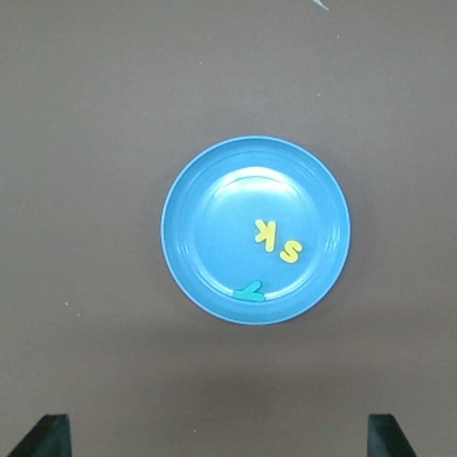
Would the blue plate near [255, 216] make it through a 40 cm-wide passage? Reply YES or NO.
YES

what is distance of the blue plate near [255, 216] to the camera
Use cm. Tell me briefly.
The blue plate near [255, 216] is at a depth of 54.2 cm.

